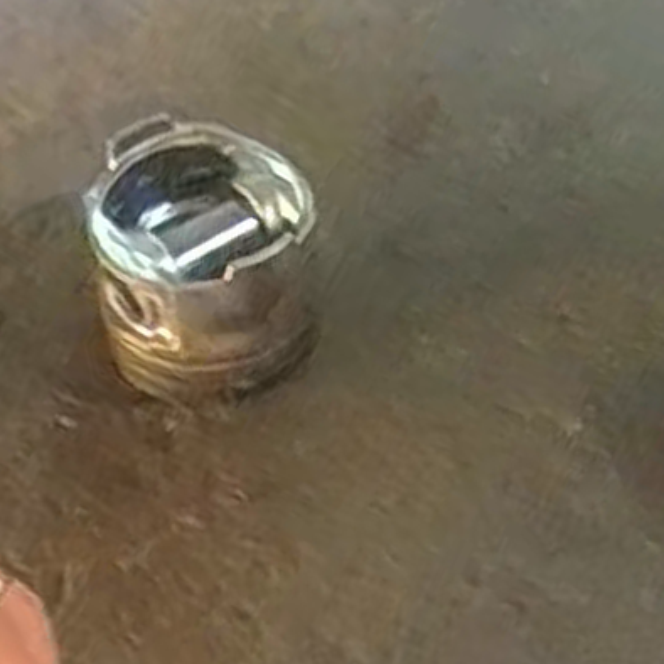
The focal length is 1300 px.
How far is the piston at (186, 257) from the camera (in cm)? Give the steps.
Endpoints: (200, 120), (200, 403)
Actual size ≈ 12.2 cm
Apparent size = 403 − 120 = 283 px
Depth = focal length × actual size / apparent size = 1300 × 12.2 / 283 = 56.0 cm
